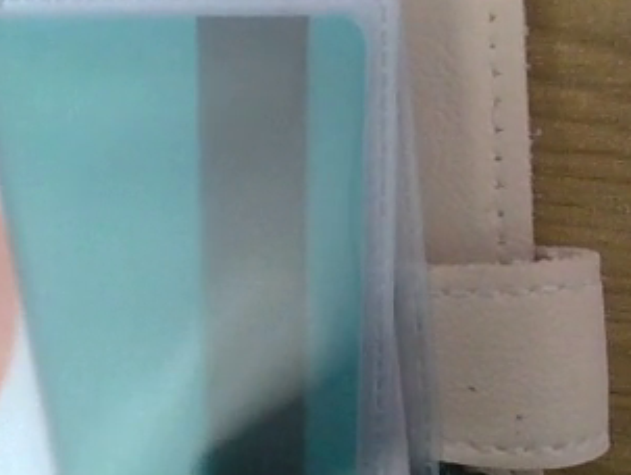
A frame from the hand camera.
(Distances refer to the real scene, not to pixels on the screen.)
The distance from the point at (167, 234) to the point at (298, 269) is 0.015 m.
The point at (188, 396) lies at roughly 0.091 m from the camera.
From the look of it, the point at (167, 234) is 0.089 m from the camera.
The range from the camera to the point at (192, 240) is 0.088 m.
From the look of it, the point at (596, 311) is 0.084 m from the camera.
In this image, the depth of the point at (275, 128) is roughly 0.084 m.
